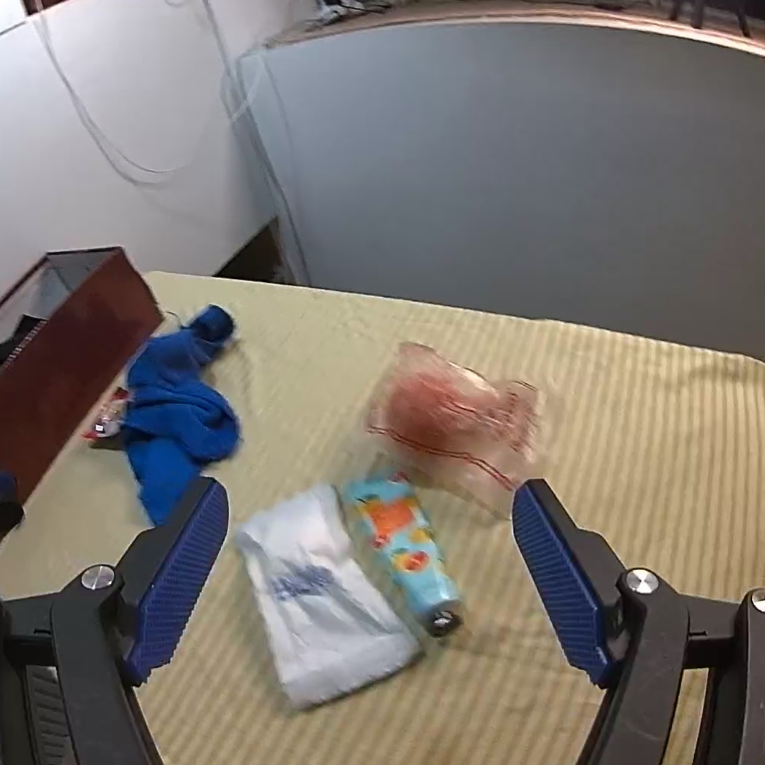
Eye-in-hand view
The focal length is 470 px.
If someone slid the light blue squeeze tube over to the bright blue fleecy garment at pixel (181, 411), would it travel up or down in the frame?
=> Up.
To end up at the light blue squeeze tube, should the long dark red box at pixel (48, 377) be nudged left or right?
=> Right.
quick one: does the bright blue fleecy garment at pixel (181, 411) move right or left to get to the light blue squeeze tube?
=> Right.
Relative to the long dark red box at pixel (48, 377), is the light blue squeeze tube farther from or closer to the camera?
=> Closer.
